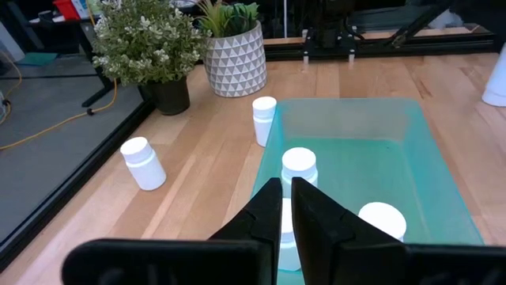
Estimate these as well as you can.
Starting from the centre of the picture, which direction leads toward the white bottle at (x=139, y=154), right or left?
left

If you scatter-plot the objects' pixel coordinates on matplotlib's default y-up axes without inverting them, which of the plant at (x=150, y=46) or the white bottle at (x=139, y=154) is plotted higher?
the white bottle

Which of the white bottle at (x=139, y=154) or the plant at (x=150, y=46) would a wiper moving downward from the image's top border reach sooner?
the plant

